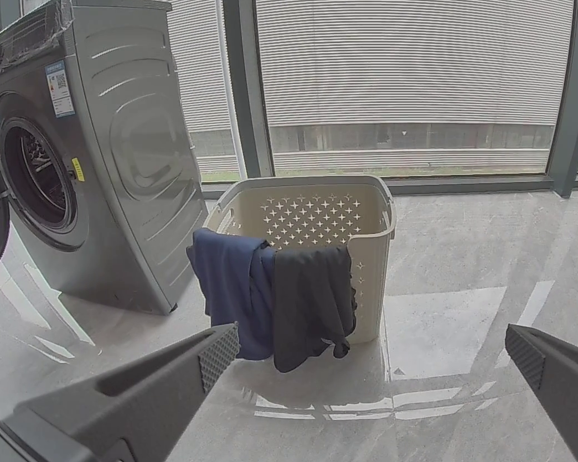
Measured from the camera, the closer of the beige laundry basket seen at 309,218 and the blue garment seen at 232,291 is the blue garment.
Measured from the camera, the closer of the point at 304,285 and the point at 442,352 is the point at 304,285.
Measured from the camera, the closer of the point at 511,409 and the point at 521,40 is the point at 511,409.
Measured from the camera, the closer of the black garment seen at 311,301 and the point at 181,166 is the black garment seen at 311,301.
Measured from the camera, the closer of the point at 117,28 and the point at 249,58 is the point at 117,28.
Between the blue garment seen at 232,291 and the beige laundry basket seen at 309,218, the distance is 30.9 cm.
